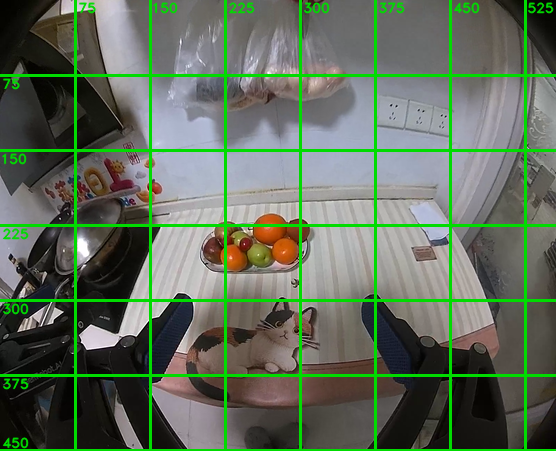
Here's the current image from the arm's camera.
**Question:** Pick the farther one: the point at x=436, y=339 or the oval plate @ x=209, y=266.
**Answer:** oval plate @ x=209, y=266

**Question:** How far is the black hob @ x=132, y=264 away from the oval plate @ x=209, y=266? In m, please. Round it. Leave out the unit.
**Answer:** 0.29

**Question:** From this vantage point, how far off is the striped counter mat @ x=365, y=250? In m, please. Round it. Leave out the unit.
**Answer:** 0.52

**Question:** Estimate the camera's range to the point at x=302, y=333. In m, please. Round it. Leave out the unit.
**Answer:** 0.40

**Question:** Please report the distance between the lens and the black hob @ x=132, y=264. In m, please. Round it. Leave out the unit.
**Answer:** 0.56

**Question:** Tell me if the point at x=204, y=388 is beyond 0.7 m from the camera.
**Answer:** No

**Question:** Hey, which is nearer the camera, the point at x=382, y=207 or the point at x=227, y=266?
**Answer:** point at x=227, y=266

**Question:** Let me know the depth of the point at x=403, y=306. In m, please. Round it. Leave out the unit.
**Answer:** 0.40

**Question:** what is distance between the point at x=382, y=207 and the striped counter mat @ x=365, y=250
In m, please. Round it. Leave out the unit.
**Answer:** 0.19

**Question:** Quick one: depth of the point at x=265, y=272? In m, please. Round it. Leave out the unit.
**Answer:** 0.51

